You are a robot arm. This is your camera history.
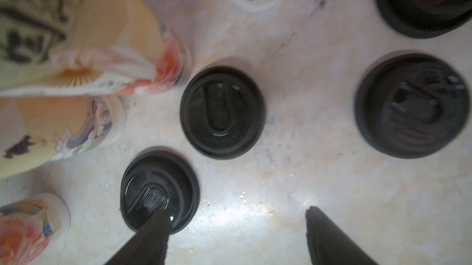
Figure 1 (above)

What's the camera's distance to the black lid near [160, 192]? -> 18.3 centimeters
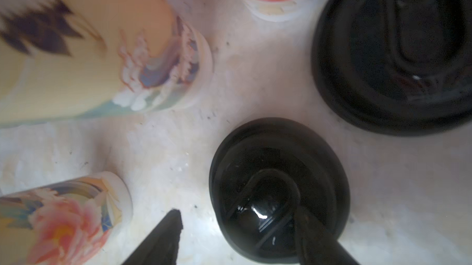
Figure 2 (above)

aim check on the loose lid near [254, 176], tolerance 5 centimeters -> yep
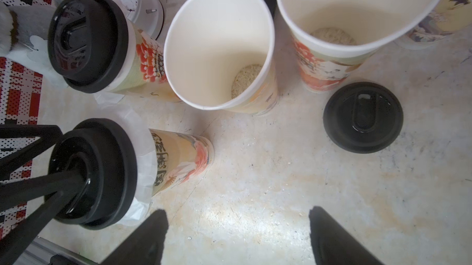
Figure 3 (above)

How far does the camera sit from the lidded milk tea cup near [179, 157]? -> 21.0 centimeters
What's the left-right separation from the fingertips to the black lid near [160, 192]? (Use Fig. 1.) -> left by 8.0 centimeters
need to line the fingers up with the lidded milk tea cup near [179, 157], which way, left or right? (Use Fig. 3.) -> left
